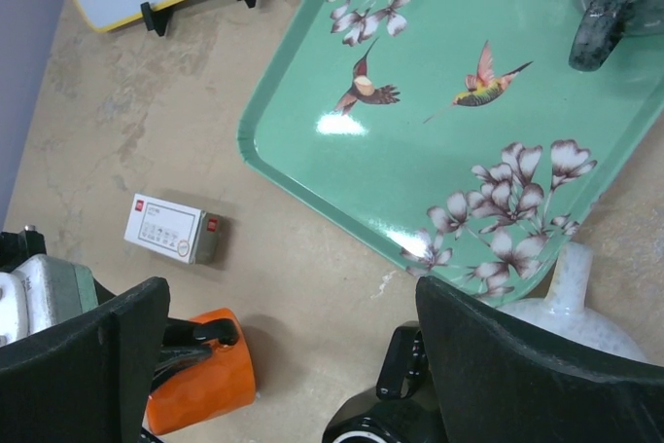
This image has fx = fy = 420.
Q: In top-left-origin pixel coordinates, is the y of the dark grey mug near column 596, row 33 minus the y of the white speckled mug near column 559, row 313 positive or negative? Return JSON.
A: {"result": "negative"}
Q: If the photo were flipped horizontally, which side would the dark grey mug near column 596, row 33 be on, right or left? Return JSON.
A: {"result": "left"}
Q: If a spotlight crossed the photo starting at the left edge, would it light the green tray near column 465, row 192 before or after lighting the centre? Return JSON.
A: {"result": "after"}
Q: Hit the white speckled mug near column 559, row 313 sideways toward the farthest side edge of the frame. Which way is that, left or right? Return JSON.
A: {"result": "left"}
